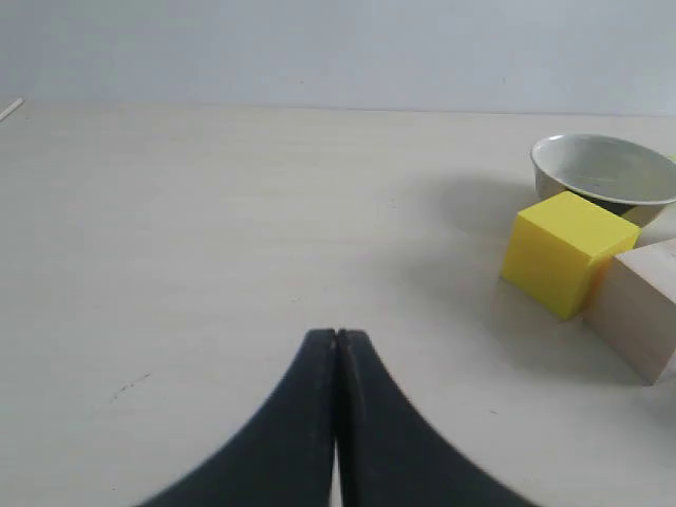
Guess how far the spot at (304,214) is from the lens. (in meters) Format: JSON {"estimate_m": 0.474}
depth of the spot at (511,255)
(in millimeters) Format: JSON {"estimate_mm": 389}
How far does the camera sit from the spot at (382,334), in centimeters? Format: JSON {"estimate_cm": 35.4}
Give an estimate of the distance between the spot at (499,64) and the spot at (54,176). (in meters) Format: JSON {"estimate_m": 0.517}
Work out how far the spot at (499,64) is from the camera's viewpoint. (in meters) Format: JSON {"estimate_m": 0.643}
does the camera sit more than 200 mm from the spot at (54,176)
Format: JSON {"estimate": true}
